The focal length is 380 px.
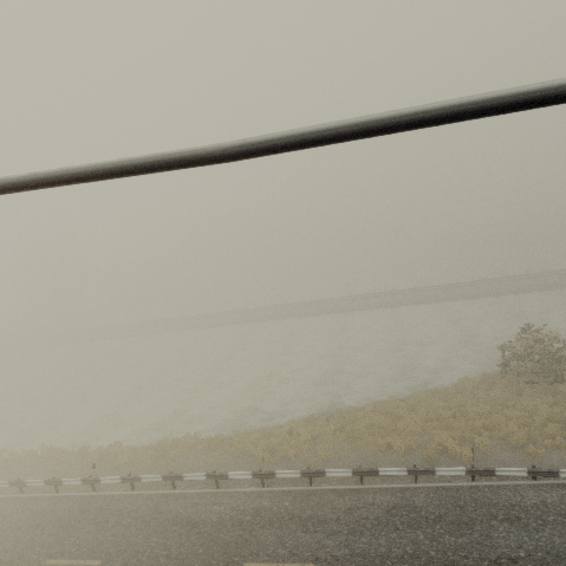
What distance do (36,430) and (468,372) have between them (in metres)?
29.4

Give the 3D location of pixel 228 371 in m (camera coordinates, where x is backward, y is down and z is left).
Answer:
(-31.53, 7.52, 4.64)

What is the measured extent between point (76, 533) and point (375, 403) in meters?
15.0

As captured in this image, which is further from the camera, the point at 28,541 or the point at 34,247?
the point at 34,247

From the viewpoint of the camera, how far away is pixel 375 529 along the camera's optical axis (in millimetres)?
12416

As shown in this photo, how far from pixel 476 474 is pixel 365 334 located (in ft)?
69.5

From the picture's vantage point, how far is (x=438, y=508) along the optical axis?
13.0 meters

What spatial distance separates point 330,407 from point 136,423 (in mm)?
12845

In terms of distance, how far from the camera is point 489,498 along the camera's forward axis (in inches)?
517

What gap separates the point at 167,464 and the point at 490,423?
15.4 m

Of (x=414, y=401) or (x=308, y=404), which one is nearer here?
(x=414, y=401)

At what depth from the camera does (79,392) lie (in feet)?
105

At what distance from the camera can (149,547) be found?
13008 millimetres

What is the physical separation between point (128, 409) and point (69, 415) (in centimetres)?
482

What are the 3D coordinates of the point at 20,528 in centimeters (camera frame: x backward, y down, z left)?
(-1495, 1011, 1078)

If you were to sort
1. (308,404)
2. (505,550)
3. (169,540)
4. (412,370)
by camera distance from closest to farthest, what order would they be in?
(505,550) < (169,540) < (308,404) < (412,370)

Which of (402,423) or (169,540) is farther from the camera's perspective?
(402,423)

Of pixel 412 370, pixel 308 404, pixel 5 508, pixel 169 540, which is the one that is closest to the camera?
pixel 169 540

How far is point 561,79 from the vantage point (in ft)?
4.16
